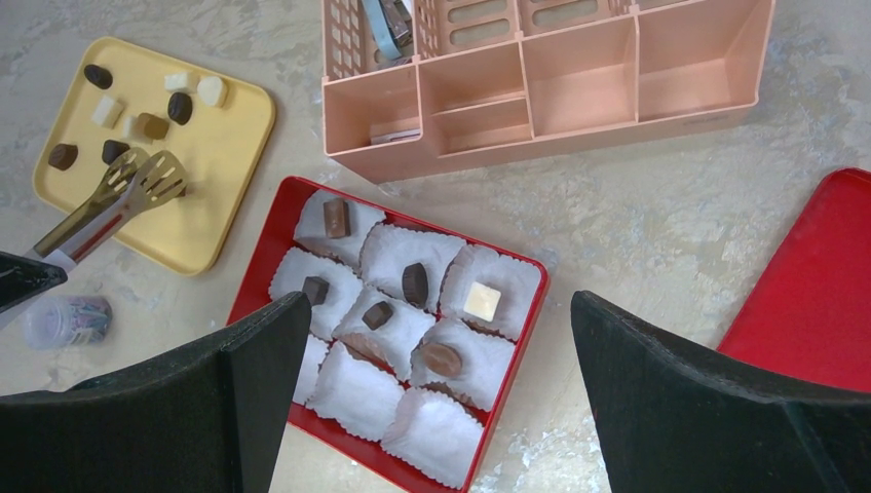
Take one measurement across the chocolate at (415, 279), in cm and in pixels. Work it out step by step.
Real size ≈ 3.7 cm
Endpoints: (415, 263), (415, 305)
Apparent size = 305 − 263 = 42 px
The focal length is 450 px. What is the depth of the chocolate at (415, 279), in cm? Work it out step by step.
Depth = focal length × real size / apparent size = 450 × 3.7 / 42 = 39.6 cm
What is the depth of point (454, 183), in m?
0.420
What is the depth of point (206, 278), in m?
0.483
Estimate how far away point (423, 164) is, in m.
0.396
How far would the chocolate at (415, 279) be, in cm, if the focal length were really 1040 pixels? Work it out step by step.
Depth = focal length × real size / apparent size = 1040 × 3.7 / 42 = 91.6 cm
